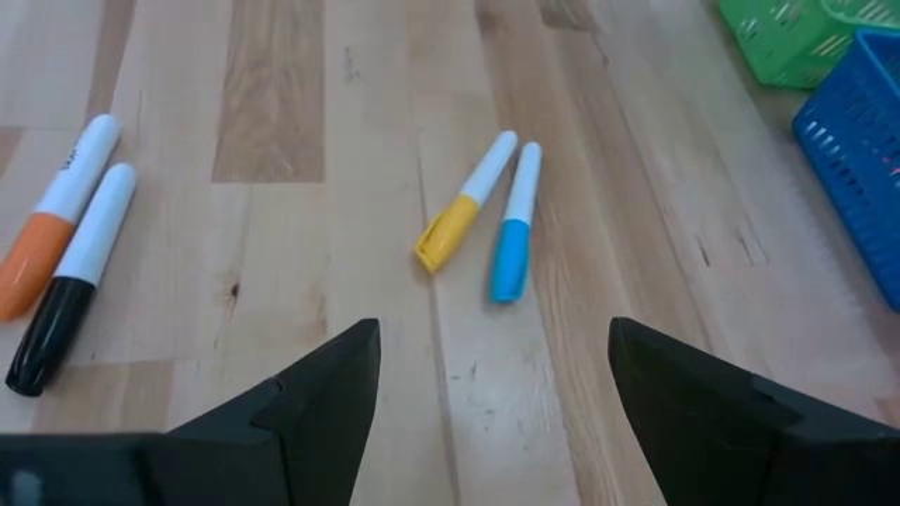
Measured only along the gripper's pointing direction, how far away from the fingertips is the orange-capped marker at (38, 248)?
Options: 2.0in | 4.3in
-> 2.0in
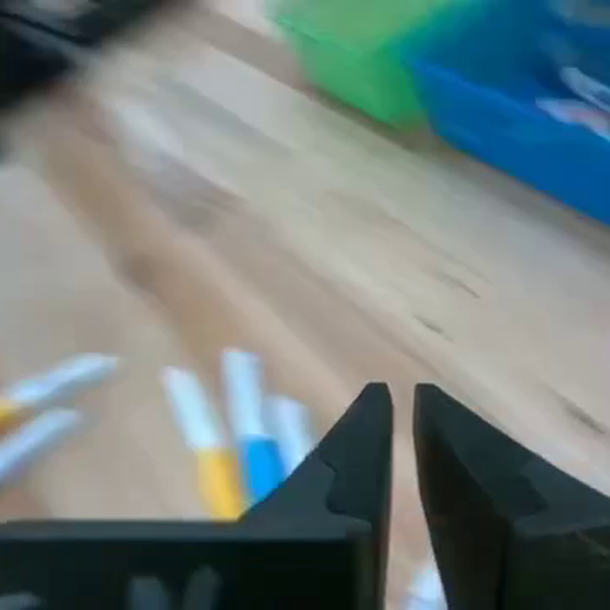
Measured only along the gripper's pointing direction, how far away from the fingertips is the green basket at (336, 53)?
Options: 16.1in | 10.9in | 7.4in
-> 10.9in
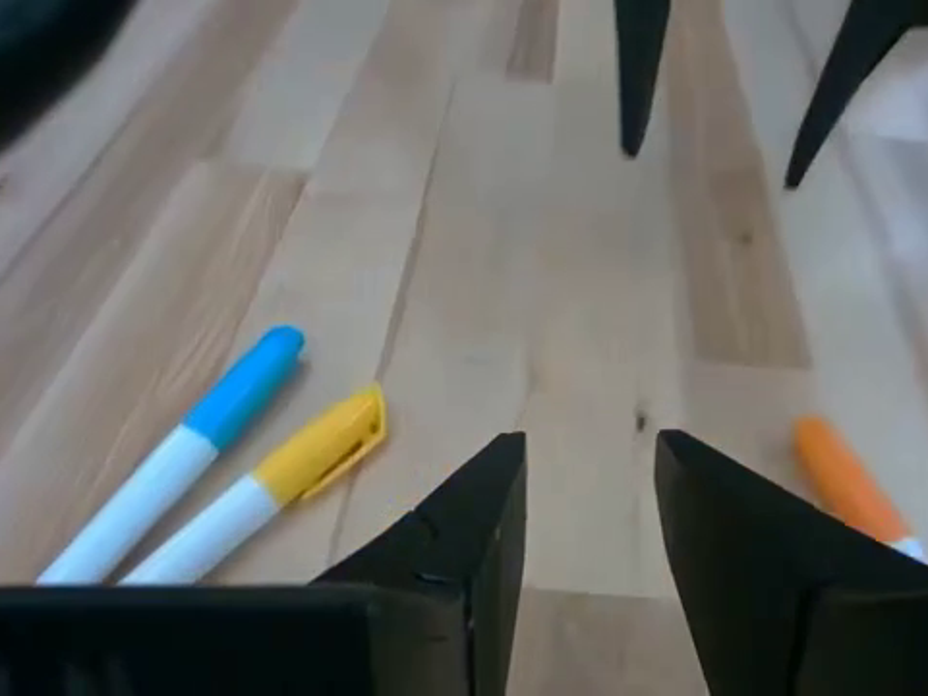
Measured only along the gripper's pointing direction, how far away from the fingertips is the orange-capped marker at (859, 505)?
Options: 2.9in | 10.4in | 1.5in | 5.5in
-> 1.5in
